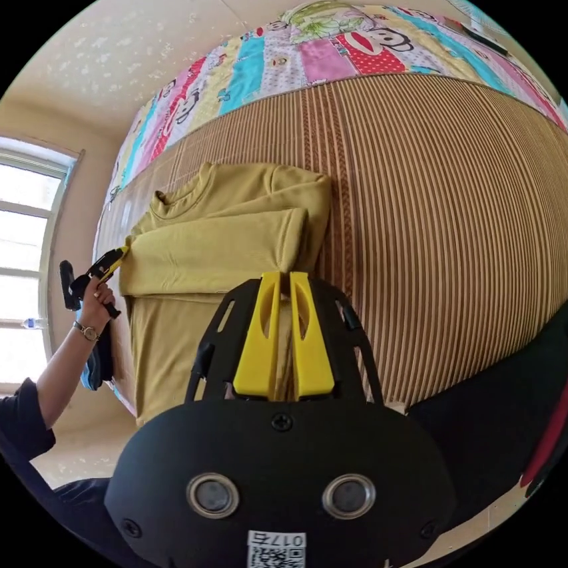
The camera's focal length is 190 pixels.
Operator: What's the camera depth reading for the yellow long sleeve shirt @ (x=222, y=238)?
Robot: about 22 cm
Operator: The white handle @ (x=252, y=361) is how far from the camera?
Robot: no white handle visible
